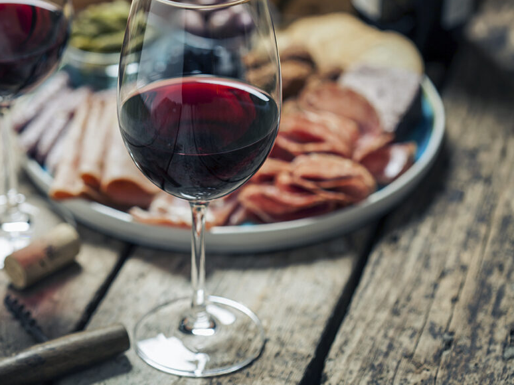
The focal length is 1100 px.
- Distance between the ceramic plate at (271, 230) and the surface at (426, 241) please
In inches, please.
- roughly 4.0 inches
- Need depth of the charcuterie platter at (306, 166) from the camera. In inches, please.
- roughly 28.2 inches
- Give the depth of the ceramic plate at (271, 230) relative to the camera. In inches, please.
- roughly 27.2 inches
